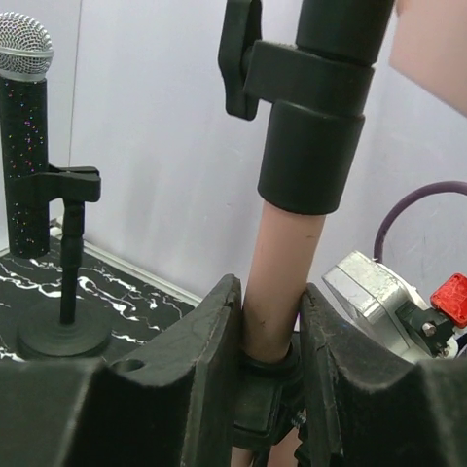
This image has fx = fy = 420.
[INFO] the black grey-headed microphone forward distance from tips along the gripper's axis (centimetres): 26
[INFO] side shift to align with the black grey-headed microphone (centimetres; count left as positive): +21
